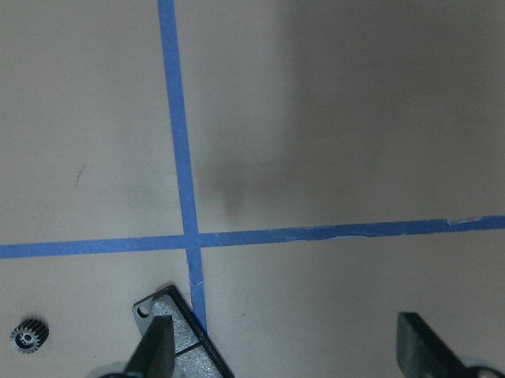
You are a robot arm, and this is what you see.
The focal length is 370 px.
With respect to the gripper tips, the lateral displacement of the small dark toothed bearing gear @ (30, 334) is seven inches to the left.
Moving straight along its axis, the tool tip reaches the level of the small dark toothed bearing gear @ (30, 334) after three inches.
